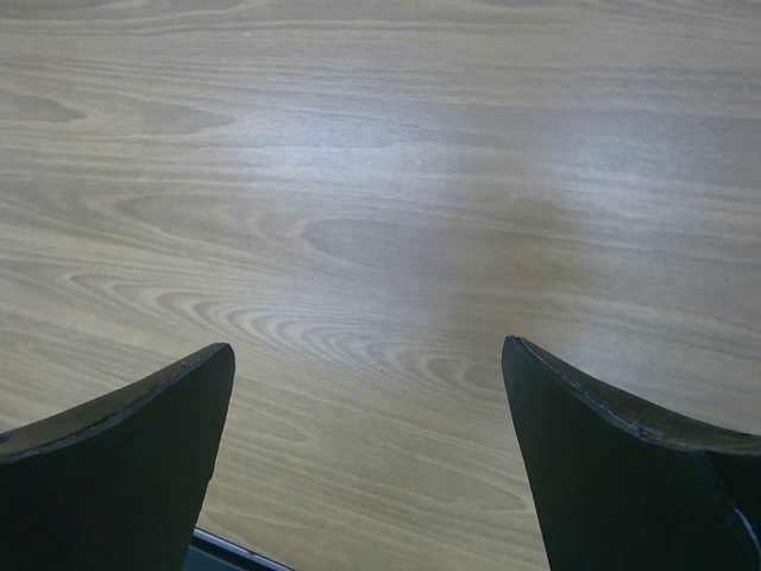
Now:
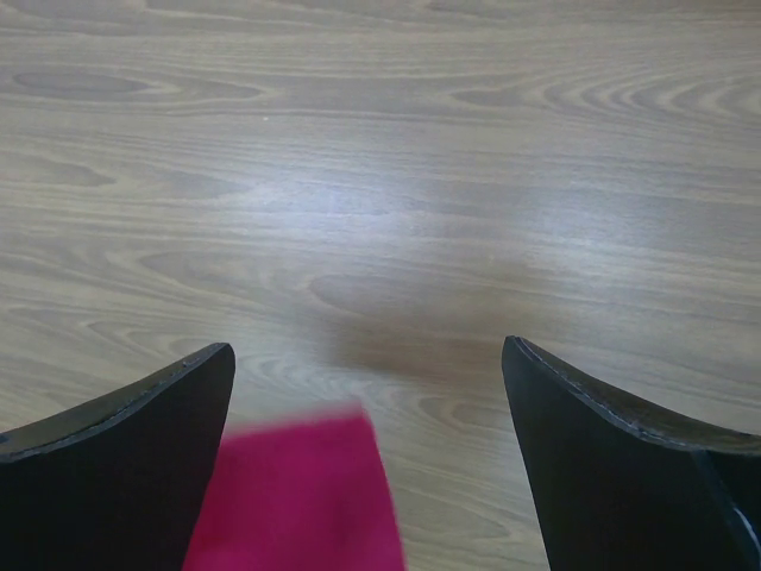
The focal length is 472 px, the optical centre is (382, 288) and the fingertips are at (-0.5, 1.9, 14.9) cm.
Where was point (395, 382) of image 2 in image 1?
[400, 340]
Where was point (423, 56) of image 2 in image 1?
out of view
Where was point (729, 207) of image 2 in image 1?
out of view
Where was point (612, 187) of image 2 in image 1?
[667, 106]
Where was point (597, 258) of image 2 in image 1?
[642, 196]
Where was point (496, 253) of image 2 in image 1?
[519, 192]
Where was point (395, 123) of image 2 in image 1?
[399, 33]
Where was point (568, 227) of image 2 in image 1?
[608, 159]
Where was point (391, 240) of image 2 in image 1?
[395, 178]
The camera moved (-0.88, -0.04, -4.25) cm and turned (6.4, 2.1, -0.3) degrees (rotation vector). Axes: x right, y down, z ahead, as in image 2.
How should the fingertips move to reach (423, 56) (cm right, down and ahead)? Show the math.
Match in image 1: out of view, so can't triangulate
Estimated depth ≈ 31.7 cm
Right of the camera ≈ 2.8 cm
Down from the camera ≈ -15.8 cm
From the fingertips = (right, down, depth) − fingertips = (2.8, -15.8, 31.7) − (-0.5, 1.9, 14.9) = (3.3, -17.7, 16.8) cm
Between the fingers? no
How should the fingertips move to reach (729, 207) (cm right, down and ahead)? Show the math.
Match in image 1: out of view, so can't triangulate
Estimated depth ≈ 26.9 cm
Right of the camera ≈ 20.1 cm
Down from the camera ≈ -4.7 cm
From the fingertips = (right, down, depth) − fingertips = (20.1, -4.7, 26.9) − (-0.5, 1.9, 14.9) = (20.6, -6.6, 12.0) cm
Between the fingers? no
